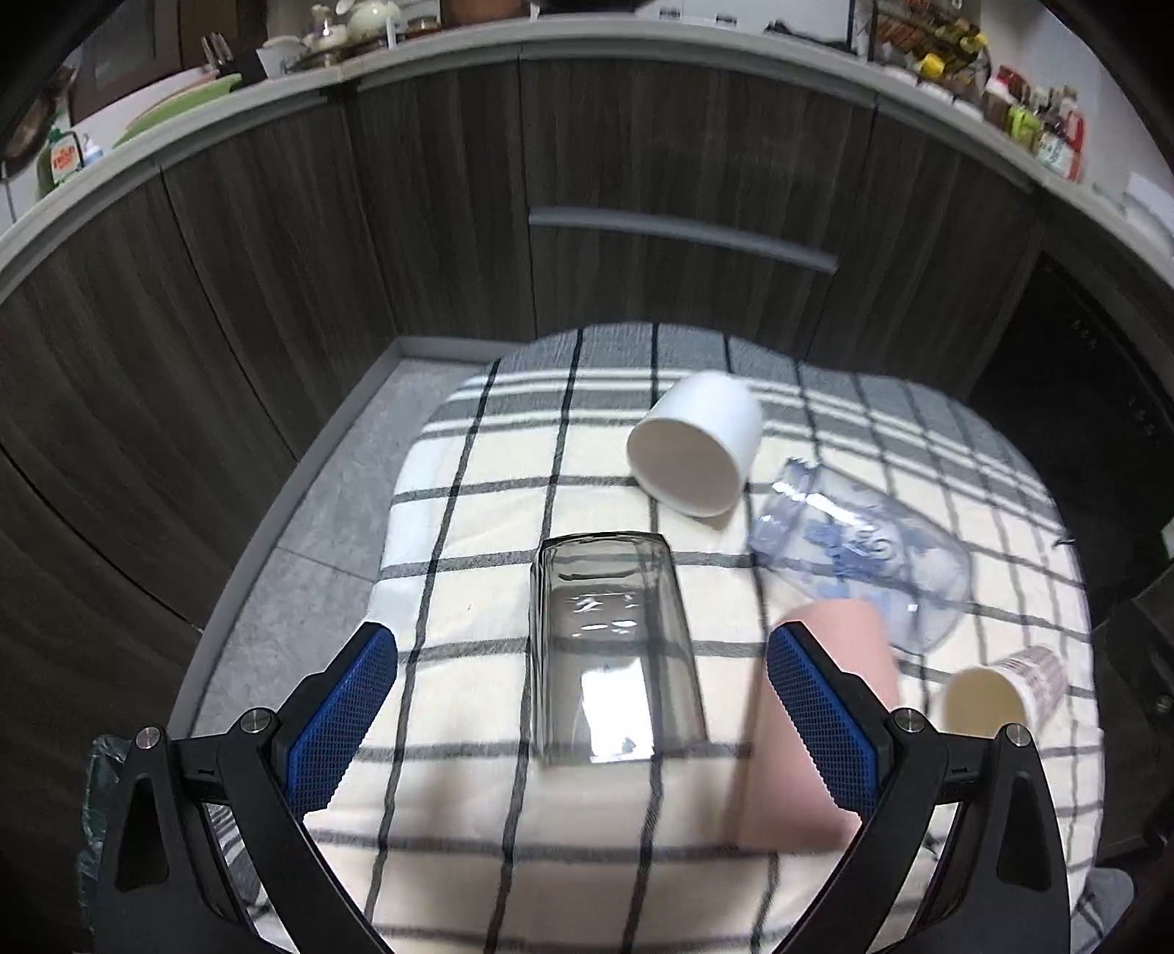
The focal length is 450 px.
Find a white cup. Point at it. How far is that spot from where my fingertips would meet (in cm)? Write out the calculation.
Where the fingertips would meet: at (581, 615), depth ≈ 13.1 cm
White cup: at (698, 445), depth ≈ 22.1 cm
Ahead = object depth - fingertip depth = 22.1 - 13.1 = 9.0 cm
Right of the fingertips ≈ 5.9 cm
Down from the fingertips ≈ -6.1 cm
Total distance = √(ahead² + right² + down²) = √(9.0² + 5.9² + (-6.1)²) = 12.4 cm
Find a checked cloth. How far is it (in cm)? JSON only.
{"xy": [470, 852], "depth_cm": 15.1}
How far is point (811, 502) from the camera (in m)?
0.201
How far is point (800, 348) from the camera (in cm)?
82.9
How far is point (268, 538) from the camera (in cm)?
75.6
